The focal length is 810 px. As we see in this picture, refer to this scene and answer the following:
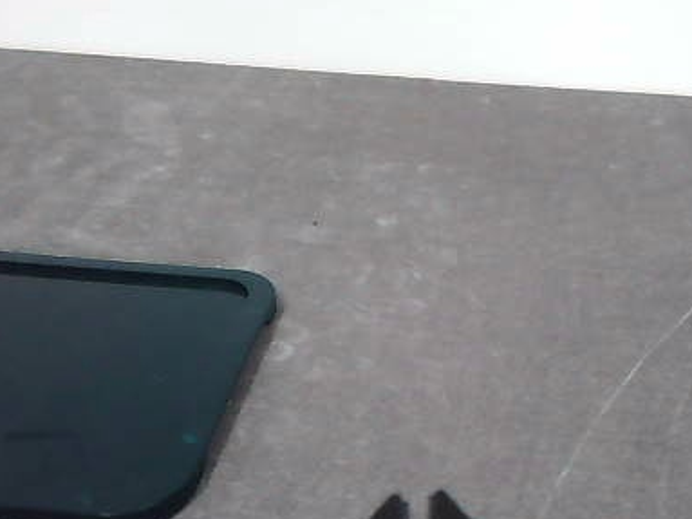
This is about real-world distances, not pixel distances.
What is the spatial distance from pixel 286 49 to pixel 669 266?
410 millimetres

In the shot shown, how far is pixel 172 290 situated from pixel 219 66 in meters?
0.384

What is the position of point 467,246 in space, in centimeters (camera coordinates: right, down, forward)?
(6.7, -0.7, 44.7)

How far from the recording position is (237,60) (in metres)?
0.730

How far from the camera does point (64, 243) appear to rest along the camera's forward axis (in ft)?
1.459

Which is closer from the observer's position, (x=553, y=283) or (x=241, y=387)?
(x=241, y=387)

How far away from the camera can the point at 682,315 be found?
0.385 metres

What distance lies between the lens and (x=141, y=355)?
13.77 inches

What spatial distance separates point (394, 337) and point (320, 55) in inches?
16.05

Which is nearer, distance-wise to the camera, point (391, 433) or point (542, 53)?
point (391, 433)

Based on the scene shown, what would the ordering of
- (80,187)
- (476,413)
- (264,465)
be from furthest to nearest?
(80,187) > (476,413) > (264,465)

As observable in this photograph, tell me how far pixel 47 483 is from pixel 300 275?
0.171 meters

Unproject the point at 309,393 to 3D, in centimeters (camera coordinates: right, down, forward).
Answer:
(-1.5, 5.5, 33.3)

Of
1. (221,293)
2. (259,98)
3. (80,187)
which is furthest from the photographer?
(259,98)

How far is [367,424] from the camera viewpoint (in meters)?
0.315

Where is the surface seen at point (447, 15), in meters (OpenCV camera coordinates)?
(0.084, -0.200, 0.684)

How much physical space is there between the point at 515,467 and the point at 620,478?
3.8cm

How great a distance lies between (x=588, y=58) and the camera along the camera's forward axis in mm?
680

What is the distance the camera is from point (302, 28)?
0.708 m

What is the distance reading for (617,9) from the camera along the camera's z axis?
0.660 metres

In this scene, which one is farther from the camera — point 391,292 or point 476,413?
point 391,292

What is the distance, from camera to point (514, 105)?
26.02 inches

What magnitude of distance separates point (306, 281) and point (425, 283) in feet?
0.197
